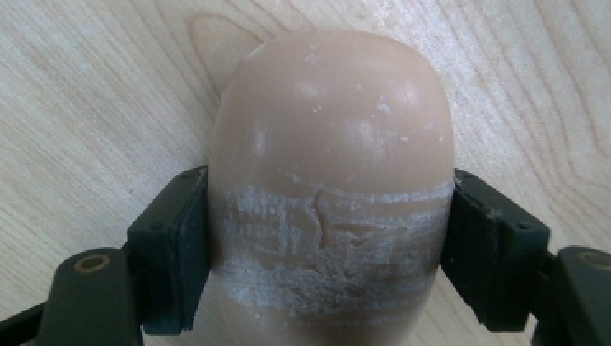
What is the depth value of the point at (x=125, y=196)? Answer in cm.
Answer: roughly 10.3 cm
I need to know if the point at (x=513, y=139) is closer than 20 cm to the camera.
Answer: yes
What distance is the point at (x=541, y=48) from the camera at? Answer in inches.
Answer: roughly 3.6 in
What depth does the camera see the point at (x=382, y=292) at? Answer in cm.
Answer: roughly 7.5 cm
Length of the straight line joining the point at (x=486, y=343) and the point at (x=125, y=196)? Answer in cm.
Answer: roughly 12.8 cm
